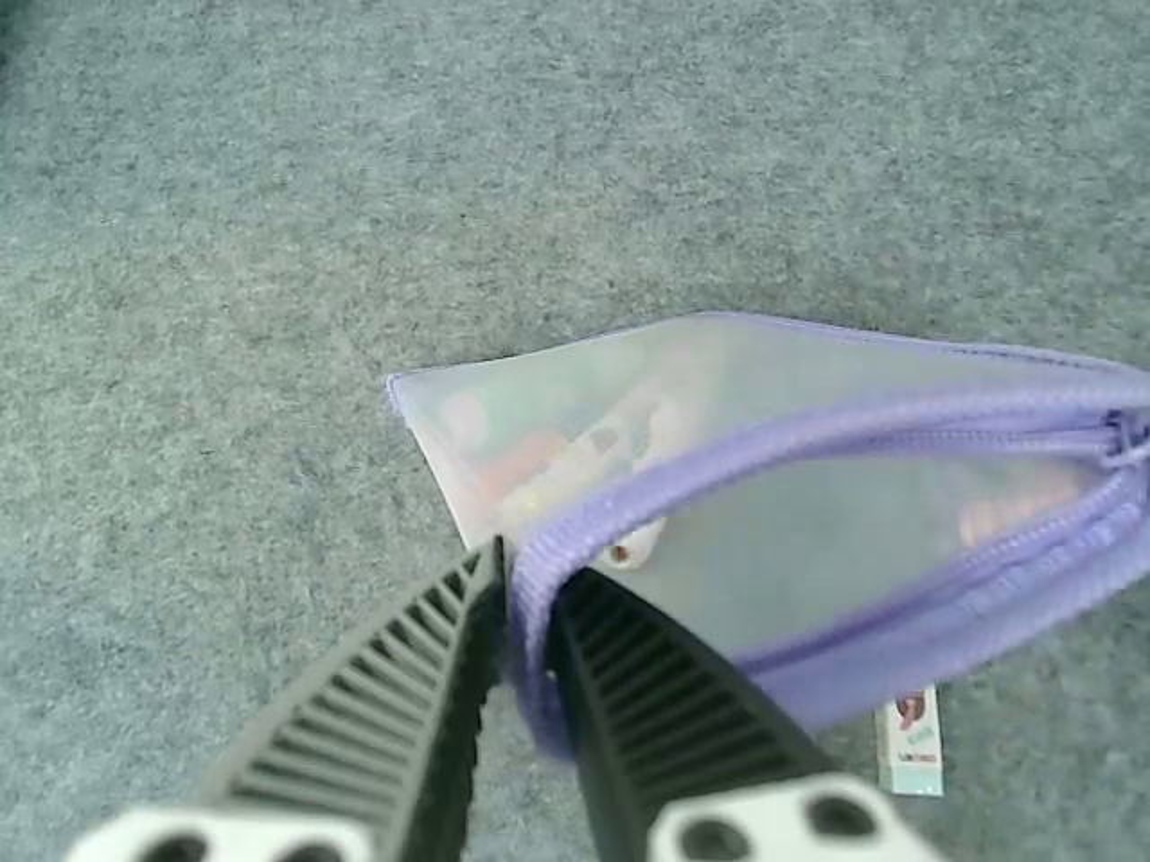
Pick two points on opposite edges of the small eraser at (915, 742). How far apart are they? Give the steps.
True size ≈ 2.0 cm
Edge pixels: (877, 745), (939, 741)
Size in the image = √((939 - 877)² + (745 - 741)²) = 62 px
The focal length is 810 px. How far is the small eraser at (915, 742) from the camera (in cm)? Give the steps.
Distance = focal length · true size / size in the image = 810 · 2.0 / 62 = 26.1 cm
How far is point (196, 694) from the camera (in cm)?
28.2
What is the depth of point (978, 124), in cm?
34.8
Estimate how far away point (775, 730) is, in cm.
8.7
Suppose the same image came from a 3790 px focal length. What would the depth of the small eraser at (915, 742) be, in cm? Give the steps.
Distance = focal length · true size / size in the image = 3790 · 2.0 / 62 = 122.3 cm
